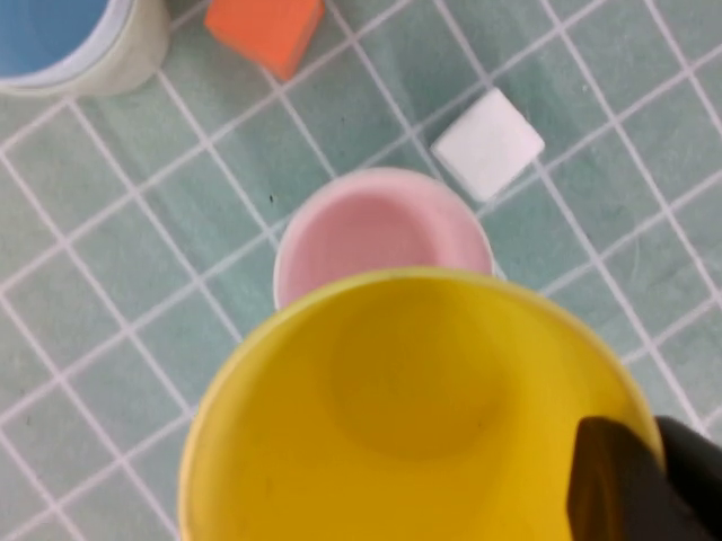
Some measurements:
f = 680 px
Operator: Any idea how wide the white block at pixel x=490, y=145 is? Give it in cm. Round it. Just the number.
Robot: 4
Operator: depth of the light blue cup at pixel x=26, y=45
Give it in cm. Round it. Just the number.
Robot: 24
Operator: depth of the white block at pixel x=490, y=145
Give it in cm. Round it. Just the number.
Robot: 31
